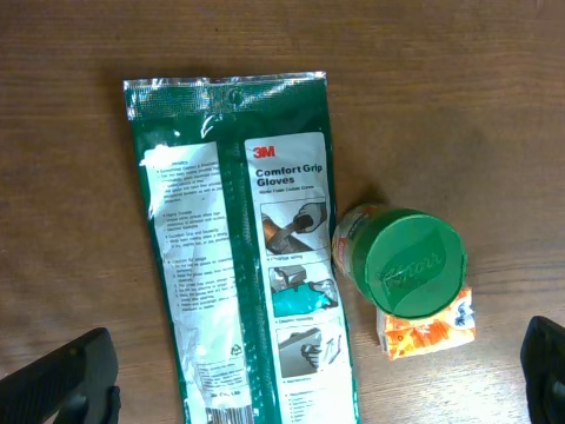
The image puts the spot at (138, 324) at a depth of 29.4 cm.
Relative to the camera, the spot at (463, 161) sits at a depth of 30.7 cm.
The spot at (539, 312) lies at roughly 32.7 cm from the camera.
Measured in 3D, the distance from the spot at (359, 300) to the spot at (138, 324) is 17.2 cm.
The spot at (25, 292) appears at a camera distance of 28.3 cm.
